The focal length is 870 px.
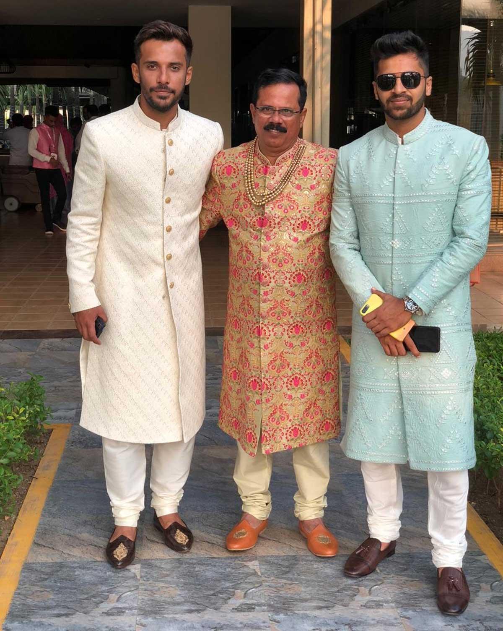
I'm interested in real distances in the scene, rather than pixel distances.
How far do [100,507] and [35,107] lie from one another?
2746 centimetres

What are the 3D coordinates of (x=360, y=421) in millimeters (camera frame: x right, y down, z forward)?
(356, 347, 2838)

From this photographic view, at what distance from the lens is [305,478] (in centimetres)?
311

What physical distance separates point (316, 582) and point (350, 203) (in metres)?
1.24

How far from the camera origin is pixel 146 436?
3.00 meters

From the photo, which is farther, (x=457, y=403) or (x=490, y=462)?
(x=490, y=462)

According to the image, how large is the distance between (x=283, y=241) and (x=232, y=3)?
32.0ft

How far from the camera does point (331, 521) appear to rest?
3297 millimetres

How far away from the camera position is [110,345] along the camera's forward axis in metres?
2.99

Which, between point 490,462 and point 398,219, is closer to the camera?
point 398,219

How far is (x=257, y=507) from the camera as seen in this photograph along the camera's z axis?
3150mm

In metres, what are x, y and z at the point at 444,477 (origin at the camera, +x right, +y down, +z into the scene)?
(0.61, 0.51, 2.76)

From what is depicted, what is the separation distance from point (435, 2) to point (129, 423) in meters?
7.44

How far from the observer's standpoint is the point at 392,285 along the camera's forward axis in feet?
8.95

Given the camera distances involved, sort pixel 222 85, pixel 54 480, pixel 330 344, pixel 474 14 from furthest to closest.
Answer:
pixel 222 85 > pixel 474 14 > pixel 54 480 > pixel 330 344

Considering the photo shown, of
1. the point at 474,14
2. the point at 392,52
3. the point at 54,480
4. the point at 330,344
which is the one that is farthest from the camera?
the point at 474,14

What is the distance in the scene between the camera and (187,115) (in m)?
2.98

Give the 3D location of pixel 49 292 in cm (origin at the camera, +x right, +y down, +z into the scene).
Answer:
(-182, -21, 784)

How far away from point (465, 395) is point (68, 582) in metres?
1.43

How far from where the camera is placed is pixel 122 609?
8.82 feet

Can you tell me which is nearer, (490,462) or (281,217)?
(281,217)

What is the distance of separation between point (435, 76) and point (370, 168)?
640 cm

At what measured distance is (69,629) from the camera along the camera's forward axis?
2.58 metres
